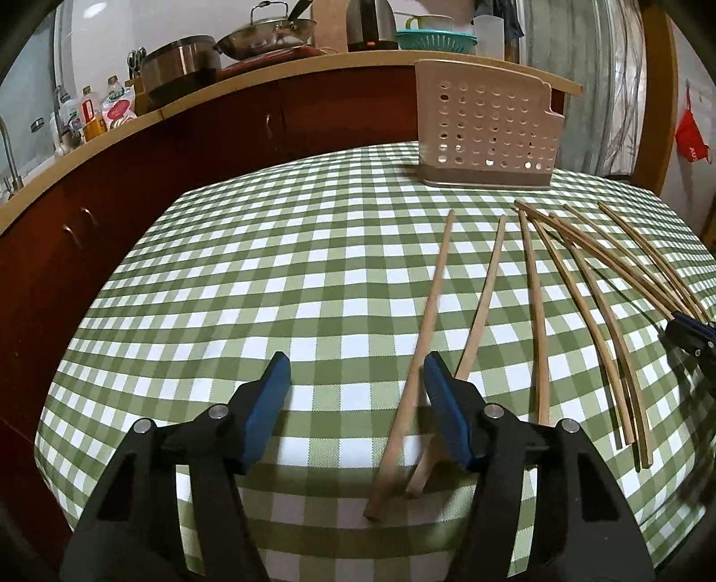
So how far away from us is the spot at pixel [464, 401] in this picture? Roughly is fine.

79 mm

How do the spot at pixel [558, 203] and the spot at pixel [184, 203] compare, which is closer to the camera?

the spot at pixel [558, 203]

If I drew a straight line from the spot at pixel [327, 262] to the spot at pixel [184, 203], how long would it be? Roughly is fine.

305 mm

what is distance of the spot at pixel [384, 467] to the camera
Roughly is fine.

100 mm

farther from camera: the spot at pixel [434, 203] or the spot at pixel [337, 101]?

the spot at pixel [337, 101]

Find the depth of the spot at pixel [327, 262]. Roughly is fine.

203 mm

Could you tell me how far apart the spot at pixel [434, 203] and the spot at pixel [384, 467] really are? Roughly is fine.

236 mm

